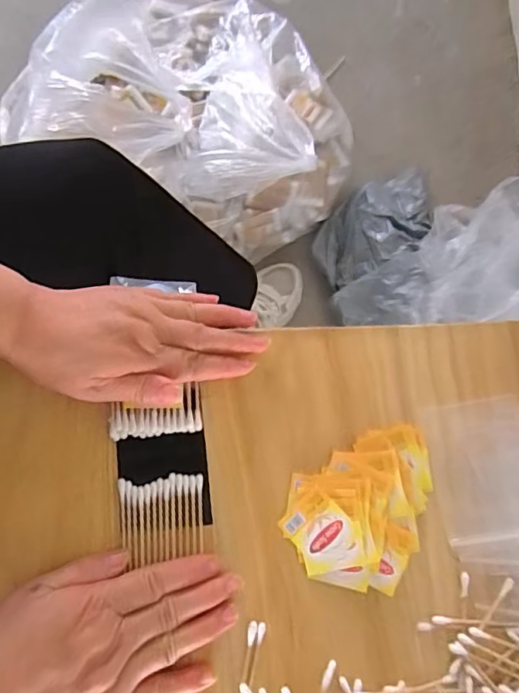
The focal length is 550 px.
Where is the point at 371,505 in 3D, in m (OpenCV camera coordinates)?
(0.073, 0.106, 0.375)

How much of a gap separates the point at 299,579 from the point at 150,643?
0.346 ft

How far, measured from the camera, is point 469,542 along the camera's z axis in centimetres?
38.6

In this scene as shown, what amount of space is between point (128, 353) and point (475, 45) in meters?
1.015

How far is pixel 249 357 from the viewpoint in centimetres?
38.2

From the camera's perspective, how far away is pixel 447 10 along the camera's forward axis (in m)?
1.056

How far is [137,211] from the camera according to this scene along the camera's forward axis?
0.533m

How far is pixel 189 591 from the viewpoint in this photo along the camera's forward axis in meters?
0.352

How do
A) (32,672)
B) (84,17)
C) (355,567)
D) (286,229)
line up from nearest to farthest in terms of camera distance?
(32,672) → (355,567) → (84,17) → (286,229)

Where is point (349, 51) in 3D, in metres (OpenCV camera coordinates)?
(0.164, -0.556, 1.021)

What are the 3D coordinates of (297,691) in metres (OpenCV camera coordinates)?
(0.022, 0.221, 0.362)

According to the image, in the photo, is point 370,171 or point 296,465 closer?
point 296,465

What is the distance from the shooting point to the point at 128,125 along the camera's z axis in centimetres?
56.7

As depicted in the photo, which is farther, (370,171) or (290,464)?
(370,171)

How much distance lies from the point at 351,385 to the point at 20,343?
23.1cm

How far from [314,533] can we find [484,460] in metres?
0.130

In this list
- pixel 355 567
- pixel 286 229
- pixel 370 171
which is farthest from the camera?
pixel 370 171

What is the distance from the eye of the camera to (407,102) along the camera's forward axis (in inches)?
39.89

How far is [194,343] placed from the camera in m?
0.367

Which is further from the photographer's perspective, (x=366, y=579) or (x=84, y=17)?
(x=84, y=17)

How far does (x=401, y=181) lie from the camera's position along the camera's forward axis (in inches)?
37.96

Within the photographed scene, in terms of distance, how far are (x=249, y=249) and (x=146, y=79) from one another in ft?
1.026

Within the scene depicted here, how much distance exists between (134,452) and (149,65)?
0.509 m
